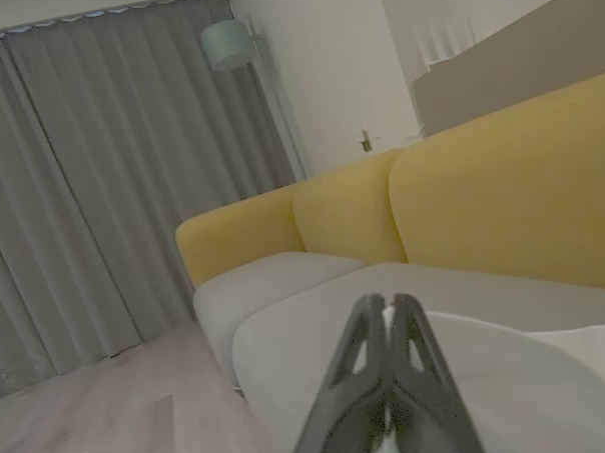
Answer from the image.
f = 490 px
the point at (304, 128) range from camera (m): 3.05
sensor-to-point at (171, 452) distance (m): 1.53
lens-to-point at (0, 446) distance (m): 2.21
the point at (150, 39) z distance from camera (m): 3.41
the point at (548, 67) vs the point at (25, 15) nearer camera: point at (548, 67)
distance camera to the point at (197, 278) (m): 2.67
